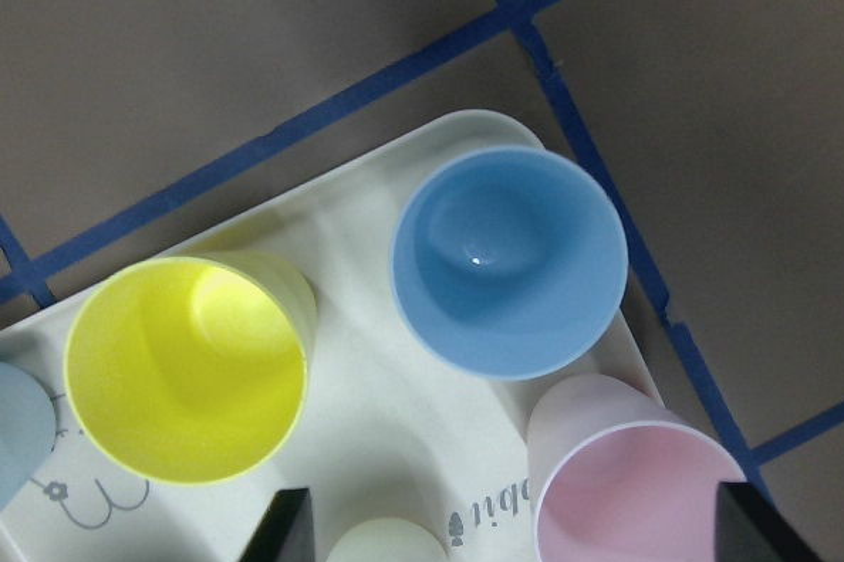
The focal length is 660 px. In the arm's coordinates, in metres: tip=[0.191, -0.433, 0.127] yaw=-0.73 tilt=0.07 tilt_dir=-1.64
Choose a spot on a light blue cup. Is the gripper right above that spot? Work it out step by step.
Light blue cup: pixel (509, 253)
Where the gripper would land: (474, 347)
Offset right in the image ≈ 0.014 m
Offset up in the image ≈ 0.042 m
Image right, in the arm's axes = (cos(yaw), sin(yaw)) = (cos(-0.73), sin(-0.73)) = (0.745, -0.667)
Image up, in the arm's axes = (-sin(yaw), cos(yaw)) = (0.667, 0.745)
Move = offset right * image right + offset up * image up = 0.014 * (0.745, -0.667) + 0.042 * (0.667, 0.745) = (0.038, 0.022) m
New position = tip + move = (0.191, -0.433) + (0.038, 0.022) = (0.229, -0.411) m
Distance to move = sqrt(0.038^2 + 0.022^2) = 0.044 m
Lined up (within 0.02 m)? 0.044 >= 0.02, so no
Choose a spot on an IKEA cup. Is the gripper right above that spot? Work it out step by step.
IKEA cup: pixel (627, 477)
Where the gripper would land: (474, 347)
Offset right in the image ≈ 0.067 m
Offset up in the image ≈ -0.058 m
Image right, in the arm's axes = (cos(yaw), sin(yaw)) = (cos(-0.73), sin(-0.73)) = (0.745, -0.667)
Image up, in the arm's axes = (-sin(yaw), cos(yaw)) = (0.667, 0.745)
Move = offset right * image right + offset up * image up = 0.067 * (0.745, -0.667) + (-0.058) * (0.667, 0.745) = (0.011, -0.088) m
New position = tip + move = (0.191, -0.433) + (0.011, -0.088) = (0.202, -0.521) m
Distance to move = sqrt(0.011^2 + (-0.088)^2) = 0.089 m
Lined up (within 0.02 m)? 0.089 >= 0.02, so no
